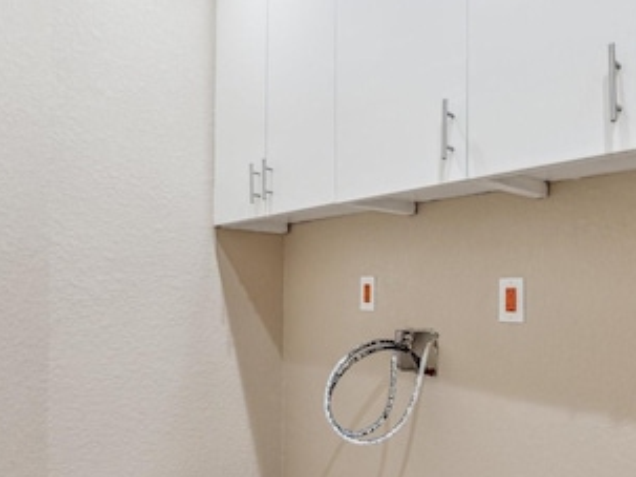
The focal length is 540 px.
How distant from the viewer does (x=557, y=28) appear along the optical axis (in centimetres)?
99

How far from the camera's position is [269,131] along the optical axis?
71.7 inches

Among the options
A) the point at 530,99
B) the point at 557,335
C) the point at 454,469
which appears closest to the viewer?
the point at 530,99

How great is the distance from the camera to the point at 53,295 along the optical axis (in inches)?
71.3

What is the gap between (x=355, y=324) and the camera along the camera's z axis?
1.87m

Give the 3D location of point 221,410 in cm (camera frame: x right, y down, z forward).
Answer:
(-35, 66, 208)

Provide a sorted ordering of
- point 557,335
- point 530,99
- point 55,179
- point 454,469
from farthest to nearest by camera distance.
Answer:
point 55,179
point 454,469
point 557,335
point 530,99

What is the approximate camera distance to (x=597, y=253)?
3.80 feet

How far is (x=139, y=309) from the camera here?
196 centimetres

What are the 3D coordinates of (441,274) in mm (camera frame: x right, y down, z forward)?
(374, 109, 1544)

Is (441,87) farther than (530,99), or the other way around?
(441,87)

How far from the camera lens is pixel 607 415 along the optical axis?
3.59 feet

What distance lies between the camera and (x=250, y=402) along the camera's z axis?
2.16 m

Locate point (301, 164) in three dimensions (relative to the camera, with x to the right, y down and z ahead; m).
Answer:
(-0.03, -0.21, 1.67)

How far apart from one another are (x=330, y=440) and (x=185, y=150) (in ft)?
3.89

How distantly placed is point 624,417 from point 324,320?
116 centimetres

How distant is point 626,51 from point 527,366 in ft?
2.51

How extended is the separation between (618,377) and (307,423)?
1.29 metres

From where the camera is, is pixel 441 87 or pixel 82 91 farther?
pixel 82 91

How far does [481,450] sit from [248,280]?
1167 millimetres

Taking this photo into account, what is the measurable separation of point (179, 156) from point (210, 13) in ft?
1.84

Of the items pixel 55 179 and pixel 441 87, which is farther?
pixel 55 179

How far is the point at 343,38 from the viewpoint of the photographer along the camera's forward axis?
1.54 m
